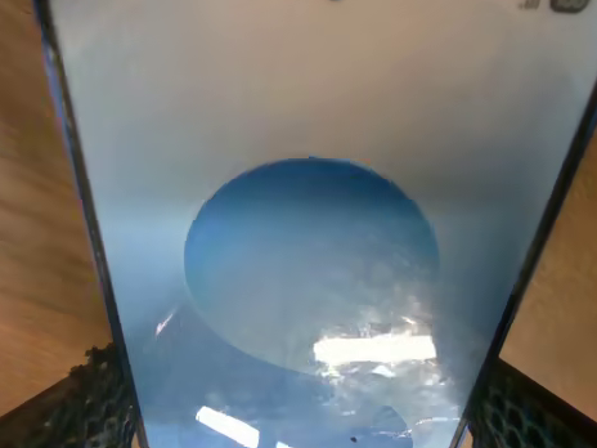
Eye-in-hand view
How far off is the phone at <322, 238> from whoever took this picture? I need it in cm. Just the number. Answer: 7.2
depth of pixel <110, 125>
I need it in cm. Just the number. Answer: 6.5
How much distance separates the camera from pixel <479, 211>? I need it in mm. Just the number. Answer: 69
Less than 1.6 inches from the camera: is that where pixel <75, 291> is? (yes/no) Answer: No
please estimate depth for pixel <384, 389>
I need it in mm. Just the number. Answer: 87
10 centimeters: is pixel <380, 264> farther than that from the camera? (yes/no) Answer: No
